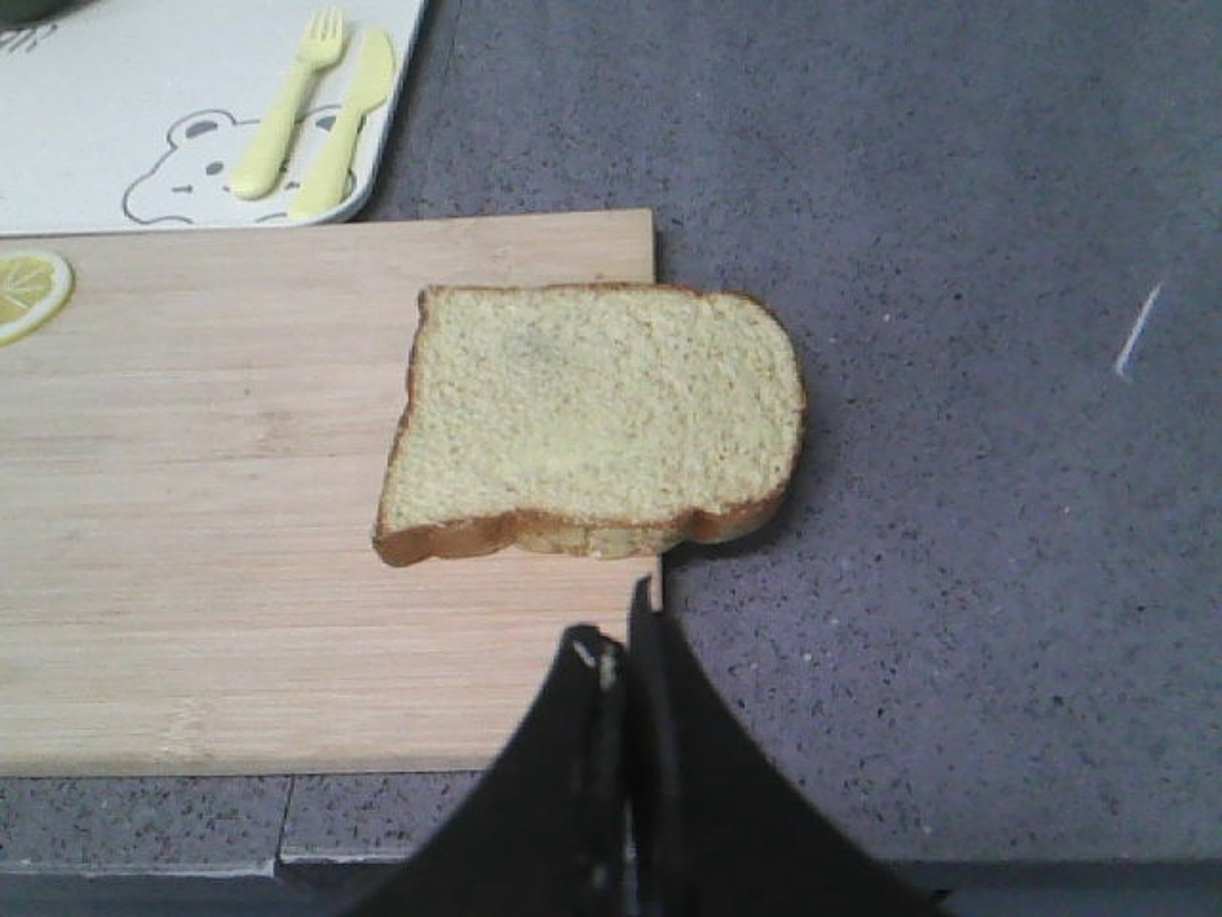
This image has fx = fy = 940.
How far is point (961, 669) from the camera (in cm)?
29.2
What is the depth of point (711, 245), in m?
0.417
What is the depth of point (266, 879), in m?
0.276
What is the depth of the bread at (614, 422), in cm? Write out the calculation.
Physical span: about 13.8 cm
Endpoints: (400, 426), (801, 420)
Span in the image = sqrt((801 - 400)^2 + (426 - 420)^2) = 401 px
Distance from the camera = focal length * physical span / span in the image = 940 * 13.8 / 401 = 32.3 cm
